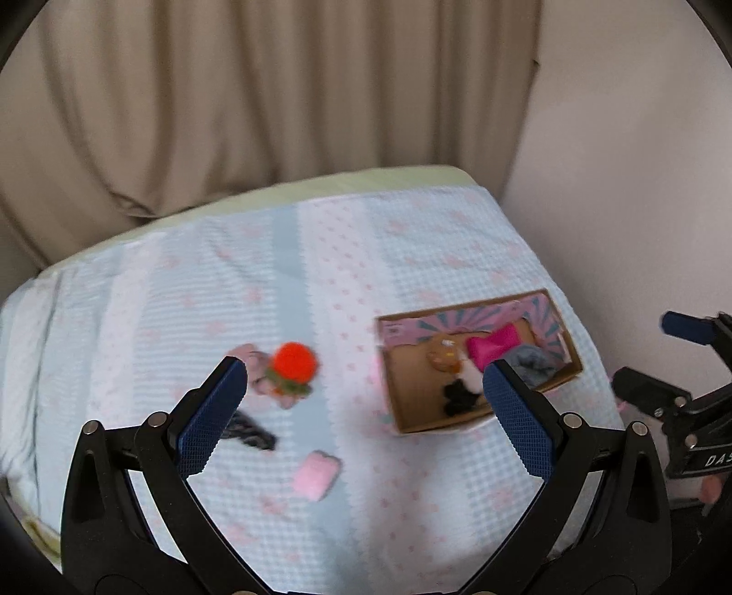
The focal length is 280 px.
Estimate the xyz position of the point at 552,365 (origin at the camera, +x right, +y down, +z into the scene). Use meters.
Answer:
(0.312, 0.135, 0.378)

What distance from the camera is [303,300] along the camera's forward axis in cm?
56.3

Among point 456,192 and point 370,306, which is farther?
point 456,192

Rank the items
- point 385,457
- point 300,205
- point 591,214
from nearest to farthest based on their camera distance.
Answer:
point 385,457, point 591,214, point 300,205

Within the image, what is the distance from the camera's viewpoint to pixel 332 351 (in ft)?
1.62

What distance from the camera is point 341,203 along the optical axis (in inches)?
29.35

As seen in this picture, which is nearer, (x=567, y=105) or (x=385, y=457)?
(x=385, y=457)

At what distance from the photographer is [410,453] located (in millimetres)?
372

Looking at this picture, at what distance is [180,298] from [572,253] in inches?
39.58

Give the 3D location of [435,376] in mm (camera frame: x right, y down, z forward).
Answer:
(116, 153, 436)

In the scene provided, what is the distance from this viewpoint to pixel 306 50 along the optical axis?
455 mm

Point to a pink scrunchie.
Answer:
(250, 357)

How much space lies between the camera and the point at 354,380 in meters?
0.46

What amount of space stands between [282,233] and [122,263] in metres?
0.56

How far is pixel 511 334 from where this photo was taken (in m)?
0.44

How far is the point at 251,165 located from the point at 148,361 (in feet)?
1.98

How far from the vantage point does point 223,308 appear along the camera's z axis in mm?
552

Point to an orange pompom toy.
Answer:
(293, 362)

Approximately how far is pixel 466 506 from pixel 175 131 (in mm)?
1035
